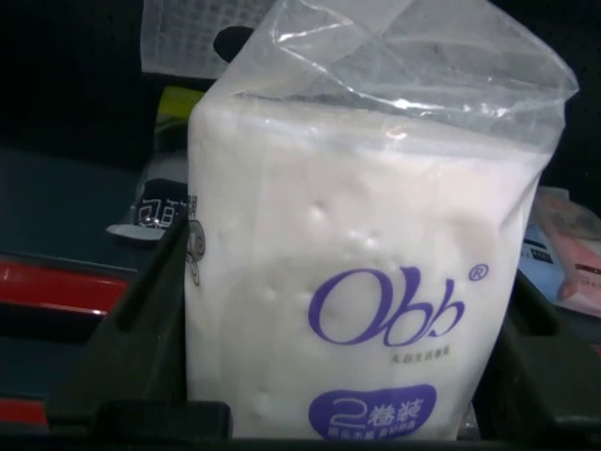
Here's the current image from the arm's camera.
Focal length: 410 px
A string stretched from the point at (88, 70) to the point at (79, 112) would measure 8.2 cm.
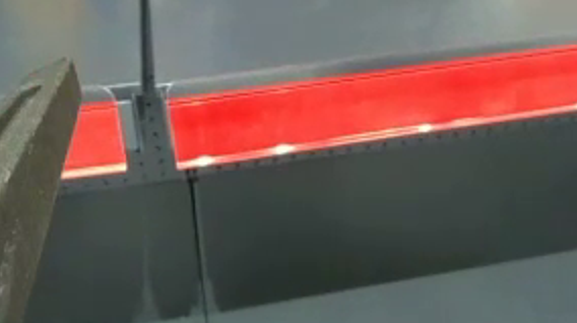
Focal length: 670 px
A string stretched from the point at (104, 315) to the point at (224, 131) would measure 43.7 cm.
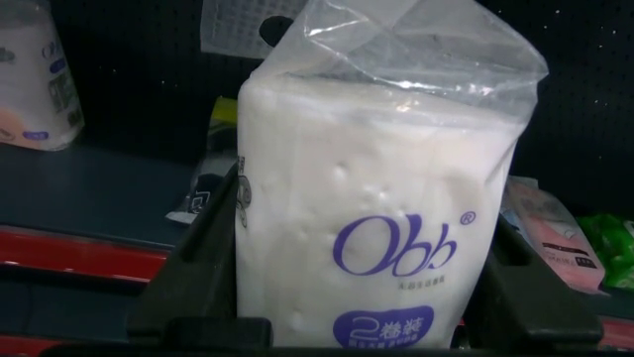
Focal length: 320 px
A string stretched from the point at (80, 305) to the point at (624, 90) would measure 108.7 cm.
